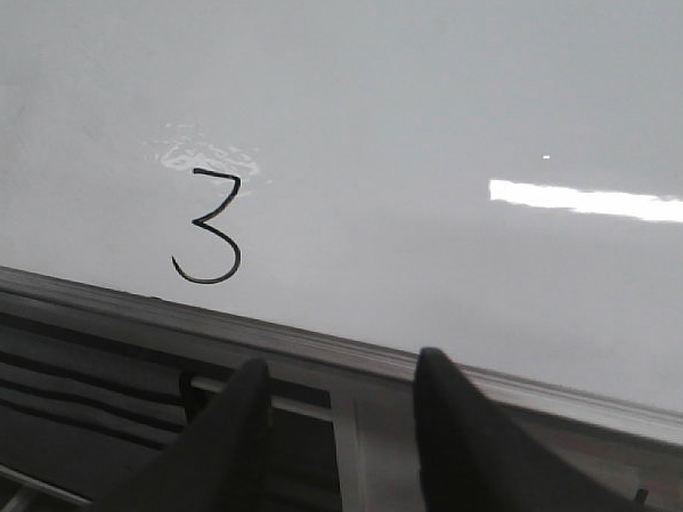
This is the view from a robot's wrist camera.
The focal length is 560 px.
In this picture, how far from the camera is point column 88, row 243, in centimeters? 42.7 centimeters.
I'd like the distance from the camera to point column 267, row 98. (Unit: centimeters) 37.0 centimeters.
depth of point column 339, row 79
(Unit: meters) 0.353 meters.
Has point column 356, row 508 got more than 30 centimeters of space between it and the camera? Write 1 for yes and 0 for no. 1
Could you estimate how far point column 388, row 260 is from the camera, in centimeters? 35.0 centimeters.
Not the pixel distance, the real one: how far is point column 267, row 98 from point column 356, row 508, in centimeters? 37.4 centimeters.
